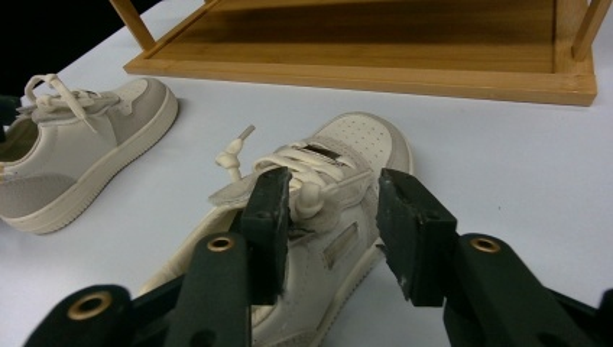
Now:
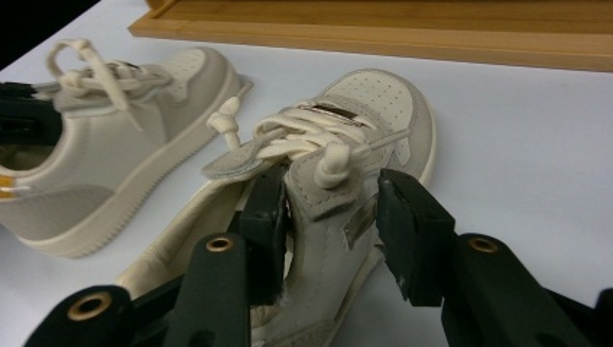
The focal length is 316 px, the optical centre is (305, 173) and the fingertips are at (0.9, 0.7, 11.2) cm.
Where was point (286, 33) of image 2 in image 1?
[253, 71]
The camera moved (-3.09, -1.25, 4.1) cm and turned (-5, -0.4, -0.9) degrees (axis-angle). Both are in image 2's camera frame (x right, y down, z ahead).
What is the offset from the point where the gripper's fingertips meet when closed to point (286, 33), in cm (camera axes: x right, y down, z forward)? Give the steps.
Same point in image 1: (253, 71)
Lens distortion: small
With the camera's turn undone = (253, 71) rotated by (5, 0.4, 0.9) degrees = (255, 39)
Disparity in x = 255 - 286 = -31 px
Pixels from centre = 255 - 305 = -50 px
Depth = (focal length * move right - pixels from centre * move ahead) / disparity = (316 * (-3.09) - (-50) * 4.1) / (-31) = (-976.44 - (-205)) / (-31) = -771.44 / (-31) = 24.9 cm
Right of the camera = (x - centre x) * depth / focal length = (286 - 305) * 24.9 / 316 = -1.5 cm
Down from the camera = (y - centre y) * depth / focal length = (33 - 173) * 24.9 / 316 = -11.0 cm
From the fingertips = (right, down, depth) - fingertips = (-1.5, -11.0, 24.9) - (0.9, 0.7, 11.2) = (-2.4, -11.7, 13.7) cm
Is that point where the fingertips would close? no
